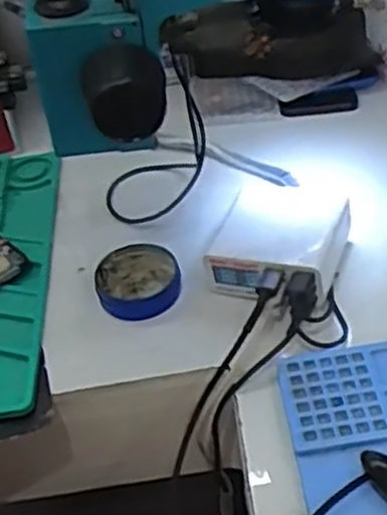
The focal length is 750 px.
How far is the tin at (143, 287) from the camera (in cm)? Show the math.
Opposite edges: (94, 282), (181, 282)
Real size ≈ 6.5 cm
Apparent size = 181 - 94 = 87 px
Distance = focal length * real size / apparent size = 750 * 6.5 / 87 = 56.0 cm
